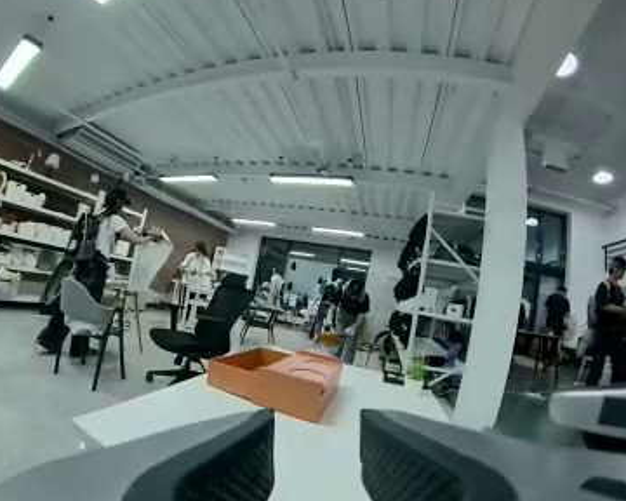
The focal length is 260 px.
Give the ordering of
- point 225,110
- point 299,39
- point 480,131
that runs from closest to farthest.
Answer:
point 299,39
point 480,131
point 225,110

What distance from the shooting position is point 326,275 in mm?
5085

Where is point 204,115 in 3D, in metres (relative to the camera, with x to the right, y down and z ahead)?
(-1.398, -1.770, 3.163)

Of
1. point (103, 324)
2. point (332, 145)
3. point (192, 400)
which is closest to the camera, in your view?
point (192, 400)

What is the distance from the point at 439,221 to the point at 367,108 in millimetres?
1391

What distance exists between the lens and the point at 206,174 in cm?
418.0

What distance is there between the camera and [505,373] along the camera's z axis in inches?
58.40

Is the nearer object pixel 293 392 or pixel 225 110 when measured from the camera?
pixel 293 392

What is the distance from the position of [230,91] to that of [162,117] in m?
1.293

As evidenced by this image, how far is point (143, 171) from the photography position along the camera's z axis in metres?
4.520

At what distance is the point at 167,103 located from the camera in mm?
2933

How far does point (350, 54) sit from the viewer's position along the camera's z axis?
1.921 metres

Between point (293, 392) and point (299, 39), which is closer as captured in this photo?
point (293, 392)

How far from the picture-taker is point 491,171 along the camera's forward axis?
192.1 centimetres

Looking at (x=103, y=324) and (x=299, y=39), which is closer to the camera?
(x=103, y=324)

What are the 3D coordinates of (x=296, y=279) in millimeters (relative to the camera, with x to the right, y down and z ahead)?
(-333, 570, 5223)

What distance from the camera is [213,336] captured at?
206.2 centimetres

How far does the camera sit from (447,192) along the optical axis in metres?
3.501

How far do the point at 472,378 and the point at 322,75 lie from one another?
8.767 ft

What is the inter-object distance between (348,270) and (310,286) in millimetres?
811

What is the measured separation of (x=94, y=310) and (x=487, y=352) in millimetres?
2888

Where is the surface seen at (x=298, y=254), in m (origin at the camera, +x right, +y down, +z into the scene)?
(-0.299, 0.084, 5.294)

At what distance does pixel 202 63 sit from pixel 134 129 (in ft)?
6.929
